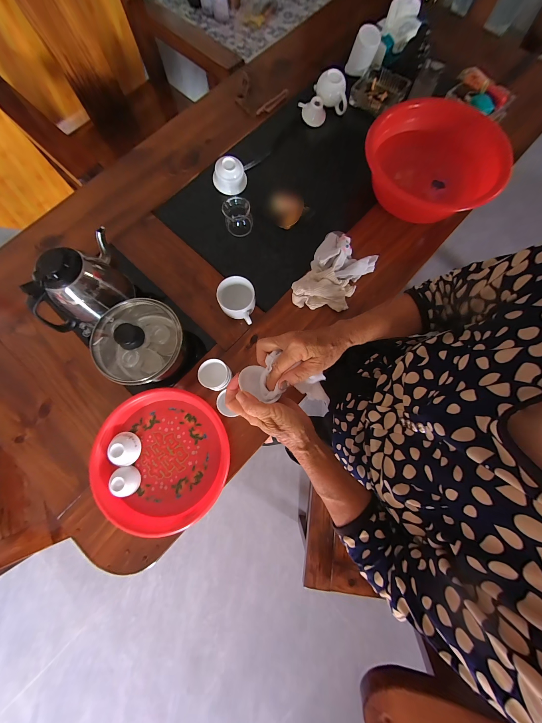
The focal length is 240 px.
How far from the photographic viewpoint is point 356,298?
1.800 feet

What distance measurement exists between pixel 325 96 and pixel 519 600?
0.984 meters

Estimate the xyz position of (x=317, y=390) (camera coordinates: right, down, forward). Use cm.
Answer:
(6.7, 4.2, 35.0)

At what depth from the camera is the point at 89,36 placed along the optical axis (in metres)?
0.848

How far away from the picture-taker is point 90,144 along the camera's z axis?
108.3 centimetres

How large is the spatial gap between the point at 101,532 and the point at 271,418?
437 mm

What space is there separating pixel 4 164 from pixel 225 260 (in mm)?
1293

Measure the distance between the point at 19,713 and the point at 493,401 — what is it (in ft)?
6.493

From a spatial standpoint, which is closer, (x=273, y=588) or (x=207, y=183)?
(x=207, y=183)

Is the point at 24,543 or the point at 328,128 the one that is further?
the point at 24,543

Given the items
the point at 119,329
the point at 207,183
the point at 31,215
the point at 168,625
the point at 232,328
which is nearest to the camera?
the point at 119,329

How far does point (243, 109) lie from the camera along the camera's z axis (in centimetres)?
66.6

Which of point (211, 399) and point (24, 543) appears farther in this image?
point (24, 543)

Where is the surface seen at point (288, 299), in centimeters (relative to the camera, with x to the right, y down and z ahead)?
(3.9, -13.9, 53.8)

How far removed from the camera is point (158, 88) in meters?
1.069

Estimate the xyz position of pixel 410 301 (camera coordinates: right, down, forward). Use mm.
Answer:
(195, -84, 335)

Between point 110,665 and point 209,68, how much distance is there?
7.475ft

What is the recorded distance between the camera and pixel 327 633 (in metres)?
1.005

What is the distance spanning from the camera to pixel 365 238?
1.874 feet

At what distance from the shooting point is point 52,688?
0.975m

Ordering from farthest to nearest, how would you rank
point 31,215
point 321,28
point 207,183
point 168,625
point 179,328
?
1. point 31,215
2. point 168,625
3. point 321,28
4. point 207,183
5. point 179,328

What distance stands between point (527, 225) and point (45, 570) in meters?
3.000

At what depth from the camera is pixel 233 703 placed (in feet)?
3.078
